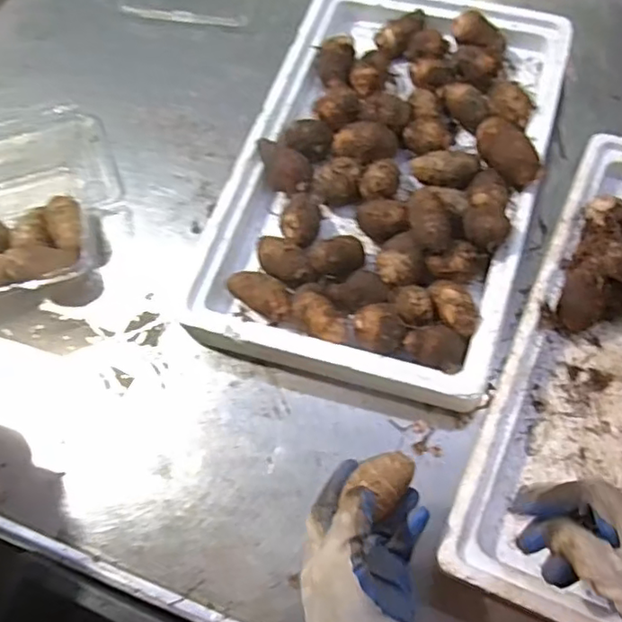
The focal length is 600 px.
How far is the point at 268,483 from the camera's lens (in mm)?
551

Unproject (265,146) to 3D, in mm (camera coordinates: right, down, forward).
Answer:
(-42, -168, 653)

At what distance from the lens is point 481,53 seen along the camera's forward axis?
68.4cm

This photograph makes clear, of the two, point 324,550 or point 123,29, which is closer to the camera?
point 324,550

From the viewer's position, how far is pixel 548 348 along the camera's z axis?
544 millimetres

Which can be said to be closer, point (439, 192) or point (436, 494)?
point (436, 494)

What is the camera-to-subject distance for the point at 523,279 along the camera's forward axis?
0.596 m

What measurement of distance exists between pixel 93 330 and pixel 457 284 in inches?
14.61

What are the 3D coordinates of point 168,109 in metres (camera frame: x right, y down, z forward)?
(-0.165, -0.240, 0.780)

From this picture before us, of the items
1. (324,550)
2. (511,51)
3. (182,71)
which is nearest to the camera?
(324,550)

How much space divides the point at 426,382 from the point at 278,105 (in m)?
0.360

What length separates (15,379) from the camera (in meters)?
0.647

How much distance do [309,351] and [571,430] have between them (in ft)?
0.812

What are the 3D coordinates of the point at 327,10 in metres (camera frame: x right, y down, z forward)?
(0.026, -0.358, 0.757)

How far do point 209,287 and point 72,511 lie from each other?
238mm

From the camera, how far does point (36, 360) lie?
0.649 metres

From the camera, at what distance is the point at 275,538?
528 millimetres

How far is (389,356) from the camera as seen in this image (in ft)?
1.773

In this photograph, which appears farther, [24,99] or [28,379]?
[24,99]

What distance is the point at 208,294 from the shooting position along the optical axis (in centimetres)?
60.5

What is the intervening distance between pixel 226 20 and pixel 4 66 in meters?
0.288

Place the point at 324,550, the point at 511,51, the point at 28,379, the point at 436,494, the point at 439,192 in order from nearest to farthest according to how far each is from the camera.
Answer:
the point at 324,550, the point at 436,494, the point at 439,192, the point at 28,379, the point at 511,51

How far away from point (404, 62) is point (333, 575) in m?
0.578
